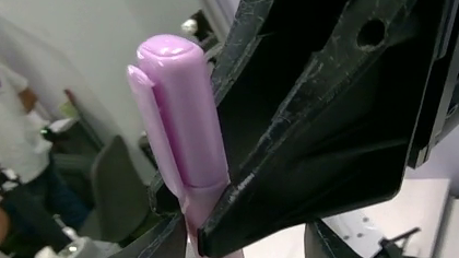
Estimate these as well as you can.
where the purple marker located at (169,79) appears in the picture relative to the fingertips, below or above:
above
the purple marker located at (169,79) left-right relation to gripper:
left
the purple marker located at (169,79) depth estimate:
10.8 cm
